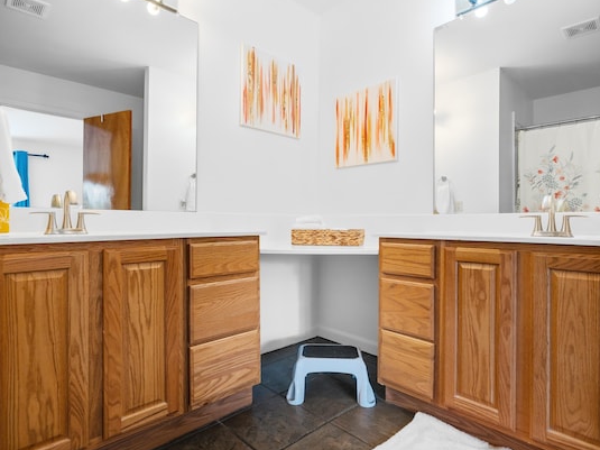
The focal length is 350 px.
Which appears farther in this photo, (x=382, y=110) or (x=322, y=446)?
(x=382, y=110)

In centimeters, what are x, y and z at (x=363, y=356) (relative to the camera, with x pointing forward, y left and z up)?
(250, -46, -94)

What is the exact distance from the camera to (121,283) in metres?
1.35

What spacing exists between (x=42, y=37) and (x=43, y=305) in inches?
51.6

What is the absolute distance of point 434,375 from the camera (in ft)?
5.31

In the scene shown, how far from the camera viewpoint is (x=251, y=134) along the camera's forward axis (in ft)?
8.16

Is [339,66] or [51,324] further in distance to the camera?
[339,66]

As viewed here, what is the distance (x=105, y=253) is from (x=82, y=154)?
755mm

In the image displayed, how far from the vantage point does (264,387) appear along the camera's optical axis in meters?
2.04

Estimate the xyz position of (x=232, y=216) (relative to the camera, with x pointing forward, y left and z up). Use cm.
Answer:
(234, 45, 6)

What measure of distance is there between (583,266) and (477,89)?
3.98 ft

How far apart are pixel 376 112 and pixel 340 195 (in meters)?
0.66

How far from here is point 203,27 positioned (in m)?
2.22

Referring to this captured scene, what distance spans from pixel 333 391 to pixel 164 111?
6.16 feet

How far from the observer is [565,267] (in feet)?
4.15

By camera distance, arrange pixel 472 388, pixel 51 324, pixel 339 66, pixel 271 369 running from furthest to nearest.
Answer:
1. pixel 339 66
2. pixel 271 369
3. pixel 472 388
4. pixel 51 324

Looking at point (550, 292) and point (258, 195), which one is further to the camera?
point (258, 195)

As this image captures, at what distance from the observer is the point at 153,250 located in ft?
4.72

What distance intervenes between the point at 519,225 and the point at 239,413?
1.74m

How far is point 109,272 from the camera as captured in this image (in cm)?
132

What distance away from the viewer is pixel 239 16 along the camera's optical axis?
2.39 metres

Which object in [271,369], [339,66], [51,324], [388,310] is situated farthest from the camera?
[339,66]

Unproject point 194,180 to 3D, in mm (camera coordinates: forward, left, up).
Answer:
(2178, 651, 278)
